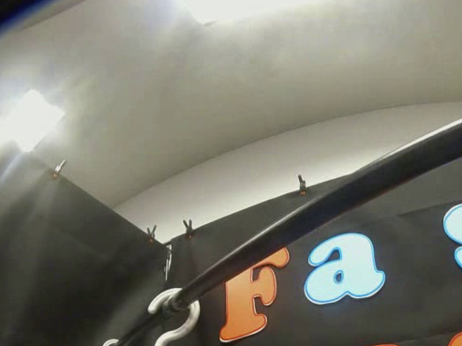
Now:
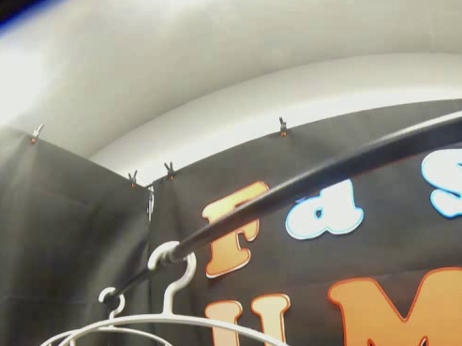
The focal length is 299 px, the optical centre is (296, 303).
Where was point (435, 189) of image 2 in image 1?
[459, 246]
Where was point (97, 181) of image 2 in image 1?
[115, 228]
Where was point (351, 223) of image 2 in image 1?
[373, 287]
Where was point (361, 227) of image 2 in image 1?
[383, 290]
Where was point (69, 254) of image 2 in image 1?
[76, 305]
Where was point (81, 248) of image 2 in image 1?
[88, 300]
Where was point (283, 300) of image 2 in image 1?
out of view
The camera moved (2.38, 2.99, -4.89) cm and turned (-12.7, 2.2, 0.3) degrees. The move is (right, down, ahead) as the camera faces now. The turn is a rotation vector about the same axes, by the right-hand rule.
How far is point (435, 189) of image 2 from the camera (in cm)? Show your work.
Match in image 1: (459, 246)
Lens distortion: too large to triangulate
Estimated depth ≈ 73.7 cm
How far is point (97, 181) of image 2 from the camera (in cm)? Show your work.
Match in image 1: (115, 228)
Lens distortion: too large to triangulate
Estimated depth ≈ 84.5 cm
